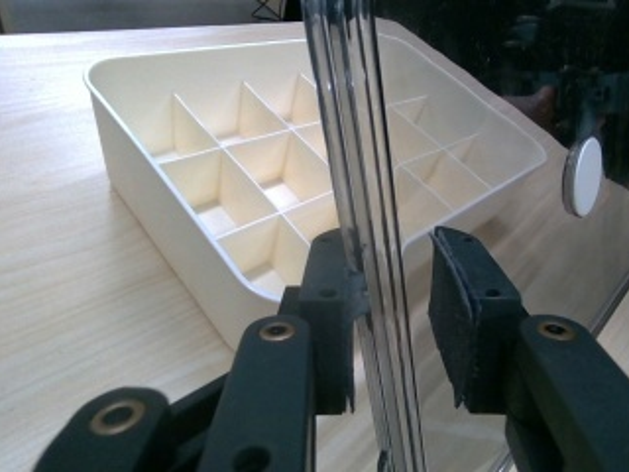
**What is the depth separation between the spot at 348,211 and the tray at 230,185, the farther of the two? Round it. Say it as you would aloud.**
twenty centimetres

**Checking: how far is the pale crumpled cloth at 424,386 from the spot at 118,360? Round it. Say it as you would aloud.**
no pale crumpled cloth visible

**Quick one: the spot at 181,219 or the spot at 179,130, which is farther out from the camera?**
the spot at 179,130

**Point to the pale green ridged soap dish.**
not in view

